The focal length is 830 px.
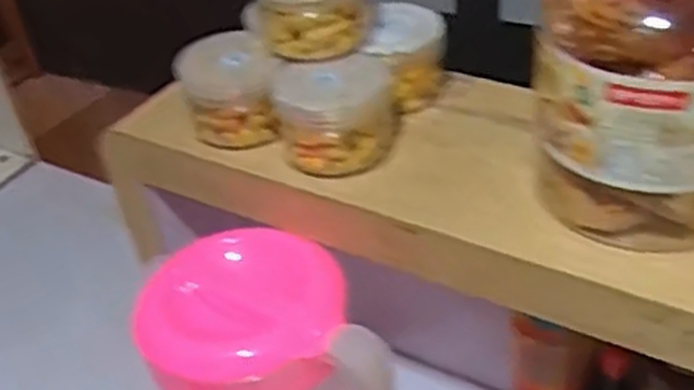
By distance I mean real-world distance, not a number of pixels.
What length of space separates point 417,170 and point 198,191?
195mm

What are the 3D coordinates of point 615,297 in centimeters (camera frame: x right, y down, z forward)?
(17.3, 6.6, 52.6)

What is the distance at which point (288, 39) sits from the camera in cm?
65.5

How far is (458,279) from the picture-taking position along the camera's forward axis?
0.59 metres

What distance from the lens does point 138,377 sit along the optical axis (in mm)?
874

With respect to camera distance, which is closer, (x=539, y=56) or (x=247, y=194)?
(x=539, y=56)

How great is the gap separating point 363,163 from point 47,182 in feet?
2.26

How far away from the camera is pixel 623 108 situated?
1.562 ft

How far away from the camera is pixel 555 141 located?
20.80 inches

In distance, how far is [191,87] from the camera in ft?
2.27

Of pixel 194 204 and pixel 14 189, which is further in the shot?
pixel 14 189

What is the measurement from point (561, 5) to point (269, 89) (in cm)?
24.0

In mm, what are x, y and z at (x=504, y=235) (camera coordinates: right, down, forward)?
(109, 28, 571)

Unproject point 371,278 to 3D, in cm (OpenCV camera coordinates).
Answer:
(2.5, 8.4, 83.5)

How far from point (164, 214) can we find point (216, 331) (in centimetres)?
19.7

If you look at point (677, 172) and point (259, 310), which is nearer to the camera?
point (677, 172)

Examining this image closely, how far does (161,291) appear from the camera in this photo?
0.61m

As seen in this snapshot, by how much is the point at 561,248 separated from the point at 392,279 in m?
0.30

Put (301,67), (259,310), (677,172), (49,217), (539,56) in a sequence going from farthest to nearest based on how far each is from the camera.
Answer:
(49,217) > (301,67) > (259,310) > (539,56) > (677,172)

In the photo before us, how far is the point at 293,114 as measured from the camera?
632 mm

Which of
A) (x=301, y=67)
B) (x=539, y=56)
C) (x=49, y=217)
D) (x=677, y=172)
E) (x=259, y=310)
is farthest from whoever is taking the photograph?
(x=49, y=217)

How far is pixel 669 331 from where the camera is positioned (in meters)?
0.51

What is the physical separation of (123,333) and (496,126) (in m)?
0.50
